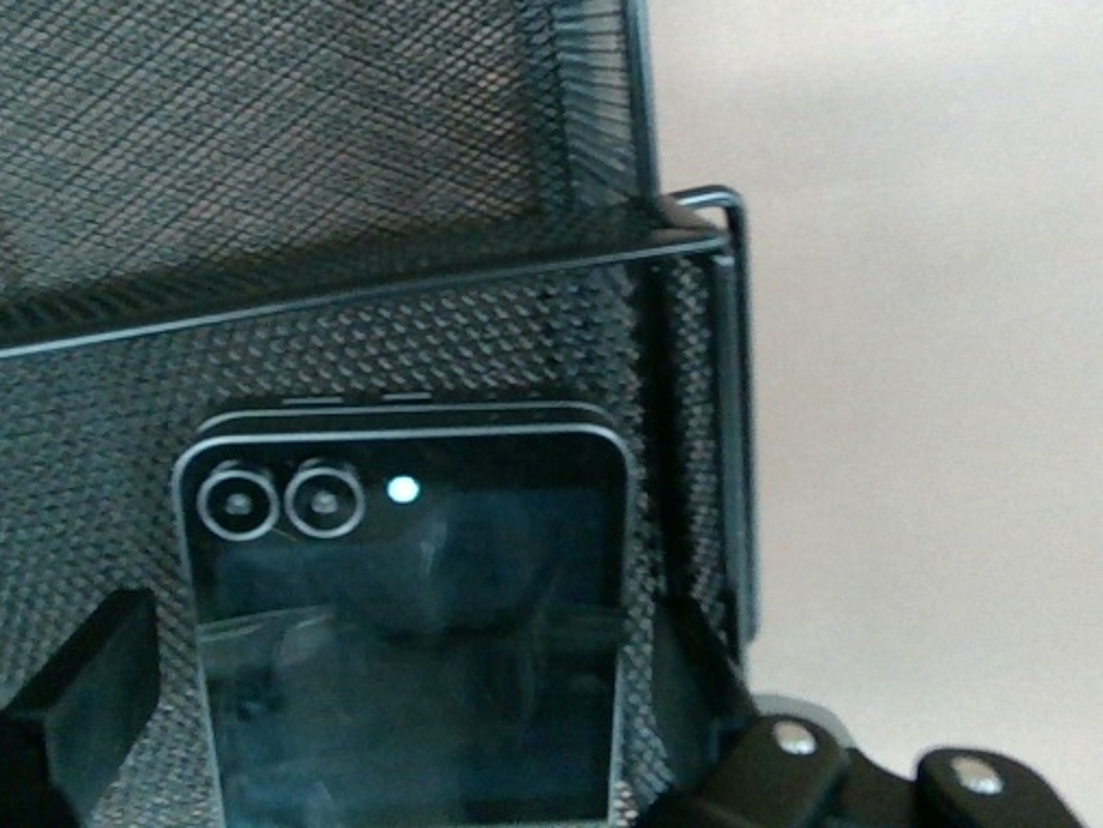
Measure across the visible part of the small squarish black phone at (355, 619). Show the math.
Actual span ~ 6.9 cm
Opposite edges: (201, 619), (624, 619)
Apparent span = 624 - 201 = 423 px
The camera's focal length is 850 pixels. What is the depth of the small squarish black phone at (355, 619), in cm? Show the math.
Depth = focal length * actual span / apparent span = 850 * 6.9 / 423 = 13.9 cm
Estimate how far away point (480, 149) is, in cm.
25.7
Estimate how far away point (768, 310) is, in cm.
28.3
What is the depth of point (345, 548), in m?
0.131
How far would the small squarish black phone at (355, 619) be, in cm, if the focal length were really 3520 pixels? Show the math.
Depth = focal length * actual span / apparent span = 3520 * 6.9 / 423 = 57.4 cm
